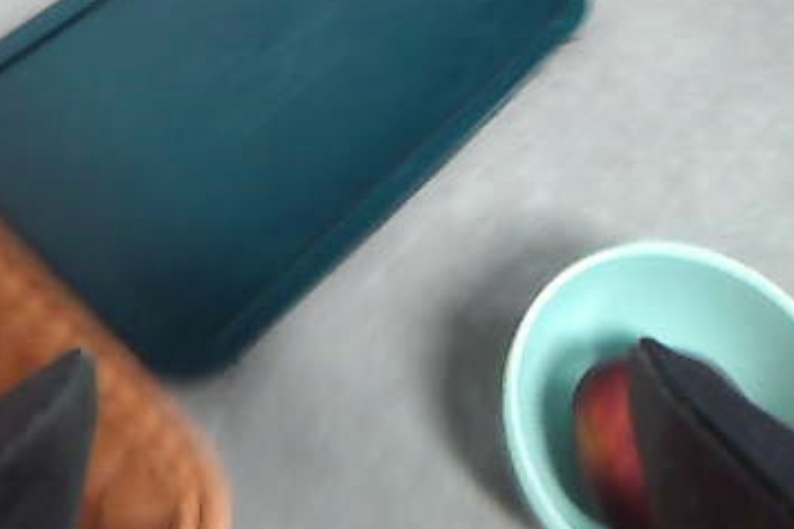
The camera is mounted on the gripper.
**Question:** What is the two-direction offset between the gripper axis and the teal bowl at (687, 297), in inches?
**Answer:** 4.6 to the right; 4.6 down

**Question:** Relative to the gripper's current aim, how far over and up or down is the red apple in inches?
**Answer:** 3.1 to the right; 5.7 down

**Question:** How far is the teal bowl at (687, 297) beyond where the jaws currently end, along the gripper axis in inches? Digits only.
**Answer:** 8.8

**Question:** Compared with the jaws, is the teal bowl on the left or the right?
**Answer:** right

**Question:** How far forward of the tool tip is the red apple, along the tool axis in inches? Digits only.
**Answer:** 6.9

